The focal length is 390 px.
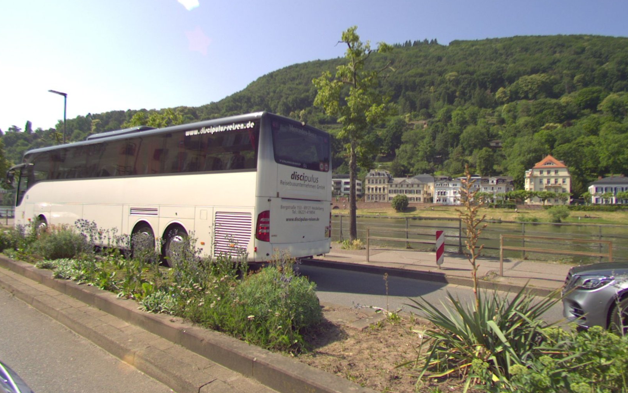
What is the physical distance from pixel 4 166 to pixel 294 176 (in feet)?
120

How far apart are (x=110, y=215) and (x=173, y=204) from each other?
2843 mm

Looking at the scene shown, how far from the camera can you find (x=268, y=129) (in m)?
7.55

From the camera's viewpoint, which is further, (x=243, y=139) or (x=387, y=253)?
(x=387, y=253)

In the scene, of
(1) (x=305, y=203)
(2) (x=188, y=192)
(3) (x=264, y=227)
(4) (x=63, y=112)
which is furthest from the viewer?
(4) (x=63, y=112)

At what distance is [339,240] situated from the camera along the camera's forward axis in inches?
370

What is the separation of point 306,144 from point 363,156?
4.44 m

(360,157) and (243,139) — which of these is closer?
(243,139)

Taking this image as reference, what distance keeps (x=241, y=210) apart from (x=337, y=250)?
8.53 ft

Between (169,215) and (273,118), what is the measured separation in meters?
3.60

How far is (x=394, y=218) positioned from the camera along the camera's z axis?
13.3 metres

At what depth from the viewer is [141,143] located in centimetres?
1015

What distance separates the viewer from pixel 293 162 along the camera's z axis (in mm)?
7742

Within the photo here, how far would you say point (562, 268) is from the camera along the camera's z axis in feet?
32.5

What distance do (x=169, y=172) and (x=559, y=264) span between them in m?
10.5

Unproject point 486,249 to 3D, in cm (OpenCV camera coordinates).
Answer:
(514, 153, 1146)

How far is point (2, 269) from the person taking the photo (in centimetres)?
759

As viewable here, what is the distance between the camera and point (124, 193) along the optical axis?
10256mm

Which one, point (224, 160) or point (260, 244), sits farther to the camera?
point (224, 160)

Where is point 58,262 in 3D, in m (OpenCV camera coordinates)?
(-5.15, 1.30, 7.89)

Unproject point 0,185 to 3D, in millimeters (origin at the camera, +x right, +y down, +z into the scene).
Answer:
(-27896, -1012, 34785)

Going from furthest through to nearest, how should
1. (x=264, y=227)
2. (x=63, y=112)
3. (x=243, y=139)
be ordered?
(x=63, y=112)
(x=243, y=139)
(x=264, y=227)

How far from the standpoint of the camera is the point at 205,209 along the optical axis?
8355mm
